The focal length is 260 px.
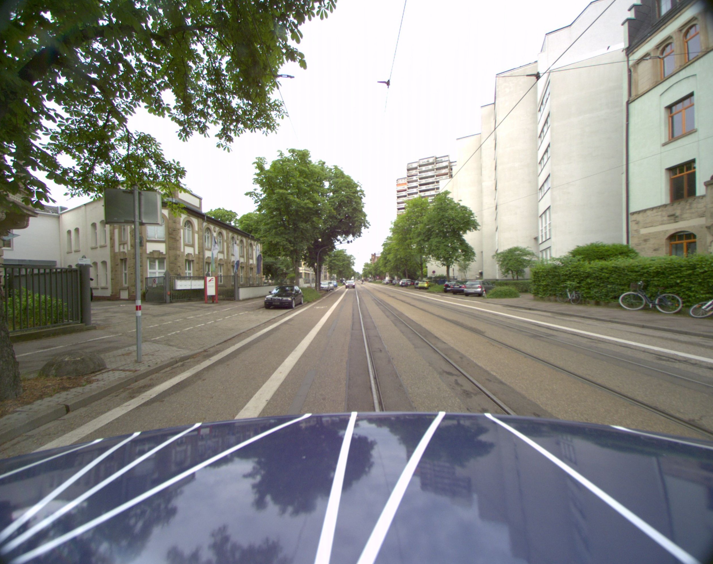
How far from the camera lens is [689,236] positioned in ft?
44.9

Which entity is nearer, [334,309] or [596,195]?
[334,309]

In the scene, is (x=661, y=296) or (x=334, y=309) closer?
(x=661, y=296)

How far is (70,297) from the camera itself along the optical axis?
8.13 meters

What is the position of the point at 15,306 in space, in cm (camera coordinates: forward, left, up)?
(1003, 1325, -95)

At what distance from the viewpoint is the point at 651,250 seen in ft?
50.2

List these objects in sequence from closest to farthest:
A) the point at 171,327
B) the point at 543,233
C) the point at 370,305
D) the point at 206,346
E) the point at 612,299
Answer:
the point at 206,346 → the point at 171,327 → the point at 612,299 → the point at 370,305 → the point at 543,233

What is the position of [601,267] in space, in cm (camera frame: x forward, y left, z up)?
(1216, -1141, 67)

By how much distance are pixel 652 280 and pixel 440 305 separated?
8.50 meters

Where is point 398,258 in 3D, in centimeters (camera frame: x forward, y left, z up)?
(5962, -954, 529)

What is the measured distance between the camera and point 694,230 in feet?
43.7

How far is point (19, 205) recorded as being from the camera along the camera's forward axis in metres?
3.78

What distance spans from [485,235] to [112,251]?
41.6 metres

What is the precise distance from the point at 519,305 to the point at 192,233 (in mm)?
26436

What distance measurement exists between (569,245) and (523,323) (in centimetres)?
1850

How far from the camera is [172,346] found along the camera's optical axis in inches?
278

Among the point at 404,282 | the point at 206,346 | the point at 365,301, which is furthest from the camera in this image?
the point at 404,282

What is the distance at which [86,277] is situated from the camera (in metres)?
8.23

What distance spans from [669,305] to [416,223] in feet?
118

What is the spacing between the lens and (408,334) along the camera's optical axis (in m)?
7.58

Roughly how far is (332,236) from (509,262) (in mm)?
19593

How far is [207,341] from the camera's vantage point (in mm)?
7667
